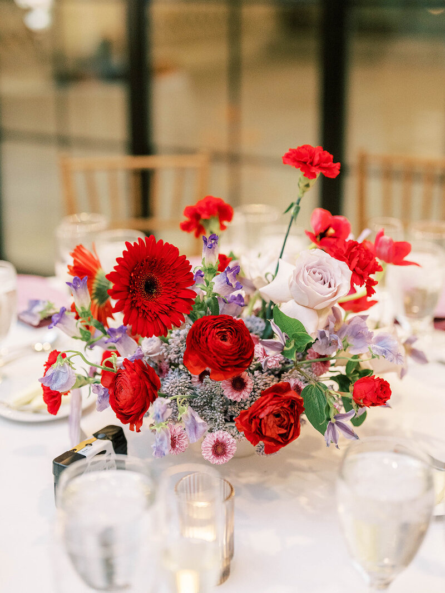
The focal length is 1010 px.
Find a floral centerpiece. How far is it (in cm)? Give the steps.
Pixel: (232, 335)
Endpoints: (48, 362), (407, 264)
Span in the image = √((407 − 48)² + (362 − 264)²) = 372 px
Real span ≈ 36.5 cm
Distance from the camera = focal length × real span ÷ span in the image = 1010 × 36.5 ÷ 372 = 99.1 cm
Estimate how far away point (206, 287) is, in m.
0.991
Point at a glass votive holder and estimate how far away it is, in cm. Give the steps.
Pixel: (203, 517)
Endpoints: (194, 473), (229, 574)
Span in the image = √((229 − 194)² + (574 − 473)²) = 107 px
Real span ≈ 9.4 cm
Distance from the camera = focal length × real span ÷ span in the image = 1010 × 9.4 ÷ 107 = 88.7 cm
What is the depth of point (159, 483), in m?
0.778
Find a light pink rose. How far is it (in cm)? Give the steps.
Pixel: (310, 287)
Endpoints: (278, 304), (346, 265)
Span in the image = √((346 − 278)² + (304 − 265)²) = 78 px
Real span ≈ 7.5 cm
Distance from the camera = focal length × real span ÷ span in the image = 1010 × 7.5 ÷ 78 = 97.1 cm
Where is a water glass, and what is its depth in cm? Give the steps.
Pixel: (384, 506)
Endpoints: (380, 589), (387, 439)
Span in the image = √((387 − 380)² + (589 − 439)²) = 150 px
Real span ≈ 11.9 cm
Distance from the camera = focal length × real span ÷ span in the image = 1010 × 11.9 ÷ 150 = 80.1 cm
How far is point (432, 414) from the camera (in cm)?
118.7
